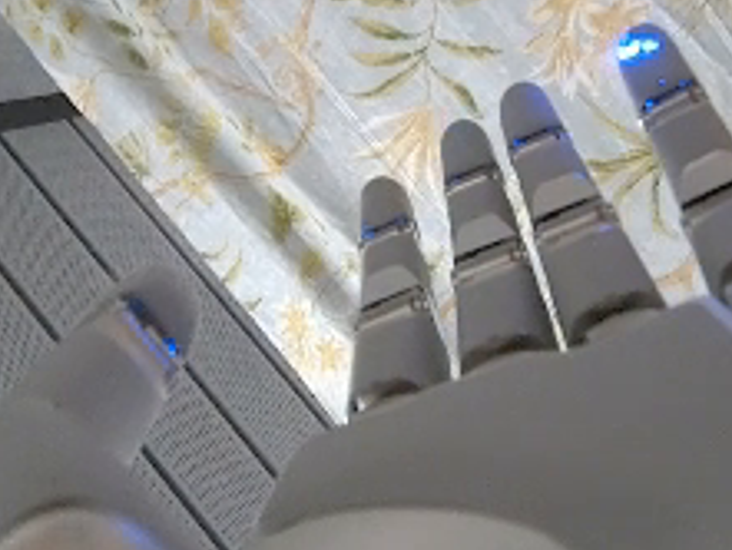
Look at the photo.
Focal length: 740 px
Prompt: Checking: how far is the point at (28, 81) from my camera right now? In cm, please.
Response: Estimated at 184.8 cm.

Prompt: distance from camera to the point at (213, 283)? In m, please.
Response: 1.900 m.

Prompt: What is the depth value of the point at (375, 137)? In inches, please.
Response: That's 26.9 in.

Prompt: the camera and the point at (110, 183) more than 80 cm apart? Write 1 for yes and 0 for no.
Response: 1

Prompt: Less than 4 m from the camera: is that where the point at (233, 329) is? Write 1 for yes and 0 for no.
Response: 1

